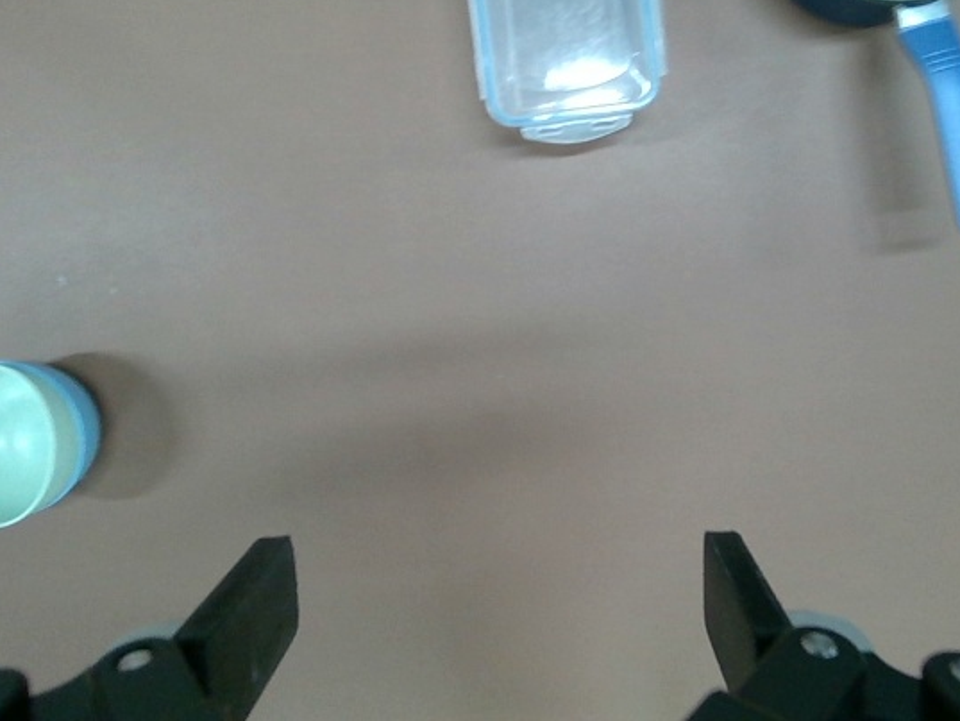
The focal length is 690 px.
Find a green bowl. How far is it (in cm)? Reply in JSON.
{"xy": [2, 446], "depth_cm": 60.5}
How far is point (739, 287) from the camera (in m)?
0.592
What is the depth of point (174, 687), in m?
0.096
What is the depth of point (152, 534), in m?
0.643
